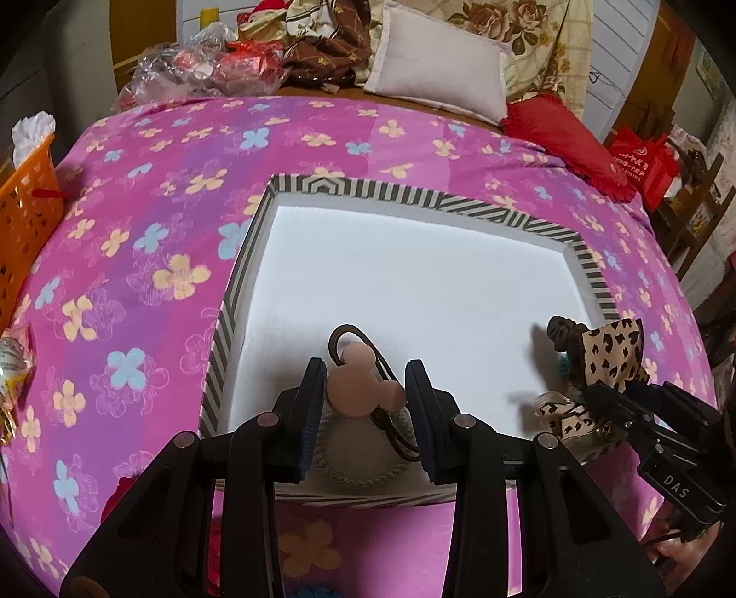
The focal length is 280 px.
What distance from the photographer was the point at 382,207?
0.24 meters

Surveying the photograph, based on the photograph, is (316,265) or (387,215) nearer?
(316,265)

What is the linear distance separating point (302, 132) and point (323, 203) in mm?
182

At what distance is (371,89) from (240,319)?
685mm

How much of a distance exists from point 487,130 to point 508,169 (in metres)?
0.17

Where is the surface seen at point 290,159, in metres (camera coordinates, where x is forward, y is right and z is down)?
(0.294, -0.086, -0.165)

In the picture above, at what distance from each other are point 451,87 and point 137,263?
768mm

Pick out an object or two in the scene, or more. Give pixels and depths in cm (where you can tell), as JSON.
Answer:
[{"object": "bed", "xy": [138, 276], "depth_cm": 18.0}, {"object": "striped box", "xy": [414, 196], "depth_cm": 23.3}, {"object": "mouse-head hair tie", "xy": [357, 387]}]

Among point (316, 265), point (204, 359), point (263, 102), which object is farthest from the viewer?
point (263, 102)

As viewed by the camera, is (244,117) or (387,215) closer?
(387,215)

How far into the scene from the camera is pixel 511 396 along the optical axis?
0.583ft

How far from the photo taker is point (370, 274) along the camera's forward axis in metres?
0.21

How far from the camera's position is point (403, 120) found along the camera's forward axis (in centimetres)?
40.5

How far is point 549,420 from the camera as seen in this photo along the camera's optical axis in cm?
14.3

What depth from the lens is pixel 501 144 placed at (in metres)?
0.41

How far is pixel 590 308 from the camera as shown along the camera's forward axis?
0.23m

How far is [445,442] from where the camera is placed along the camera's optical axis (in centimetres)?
7.3

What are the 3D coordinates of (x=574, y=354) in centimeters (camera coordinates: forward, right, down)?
(15.5, 14.6, 3.7)
